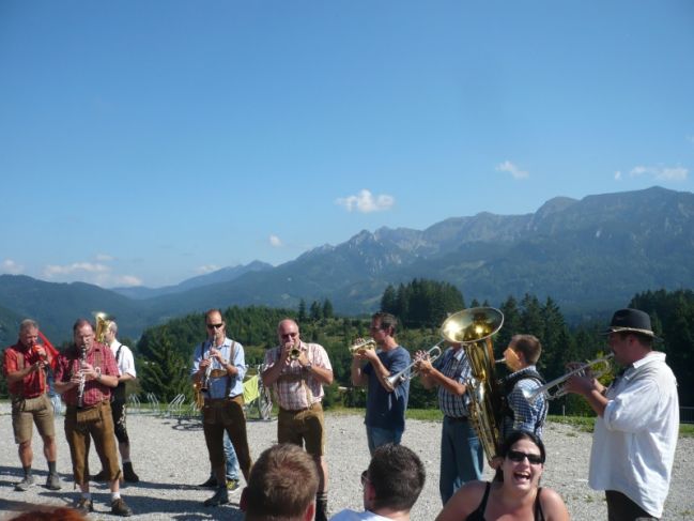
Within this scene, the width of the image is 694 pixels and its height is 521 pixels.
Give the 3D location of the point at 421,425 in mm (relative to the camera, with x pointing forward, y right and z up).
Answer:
(12953, 1663, -3662)

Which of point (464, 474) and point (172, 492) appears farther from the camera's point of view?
point (172, 492)

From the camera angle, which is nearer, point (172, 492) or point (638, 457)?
point (638, 457)

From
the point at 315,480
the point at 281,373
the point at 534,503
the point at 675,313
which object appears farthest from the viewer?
the point at 675,313

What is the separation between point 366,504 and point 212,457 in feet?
14.0

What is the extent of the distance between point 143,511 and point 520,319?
242ft

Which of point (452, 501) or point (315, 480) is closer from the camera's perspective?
point (315, 480)

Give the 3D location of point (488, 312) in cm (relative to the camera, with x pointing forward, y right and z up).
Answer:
(517, 125, -47)

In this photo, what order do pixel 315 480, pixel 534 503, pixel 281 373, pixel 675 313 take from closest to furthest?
pixel 315 480
pixel 534 503
pixel 281 373
pixel 675 313

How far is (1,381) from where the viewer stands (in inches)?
2609

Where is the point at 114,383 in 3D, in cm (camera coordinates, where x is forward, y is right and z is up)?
(642, -255, -136)

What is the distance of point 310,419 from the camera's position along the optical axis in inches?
242

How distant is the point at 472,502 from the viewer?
3582mm

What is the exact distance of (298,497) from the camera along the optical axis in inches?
98.6

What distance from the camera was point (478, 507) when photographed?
356 cm

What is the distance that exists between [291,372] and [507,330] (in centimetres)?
7075

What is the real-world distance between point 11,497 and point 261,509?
21.2ft

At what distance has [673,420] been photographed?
12.6 ft

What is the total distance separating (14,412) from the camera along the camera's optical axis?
7.57 metres

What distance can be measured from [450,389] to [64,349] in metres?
4.29

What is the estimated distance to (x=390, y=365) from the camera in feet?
20.2

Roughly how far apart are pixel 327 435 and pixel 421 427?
2202 mm

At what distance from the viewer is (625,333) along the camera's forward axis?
3947 millimetres
